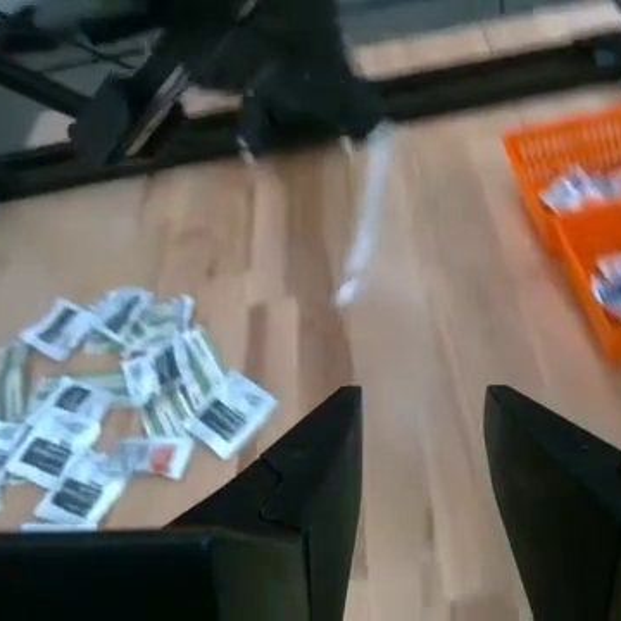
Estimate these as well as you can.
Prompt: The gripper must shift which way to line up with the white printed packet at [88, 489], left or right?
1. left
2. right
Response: 1

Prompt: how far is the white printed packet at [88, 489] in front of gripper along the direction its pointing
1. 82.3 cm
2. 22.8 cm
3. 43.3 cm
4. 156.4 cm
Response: 2

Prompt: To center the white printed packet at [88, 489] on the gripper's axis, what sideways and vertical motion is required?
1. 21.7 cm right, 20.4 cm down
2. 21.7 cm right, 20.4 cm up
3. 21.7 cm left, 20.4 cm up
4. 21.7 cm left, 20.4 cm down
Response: 4

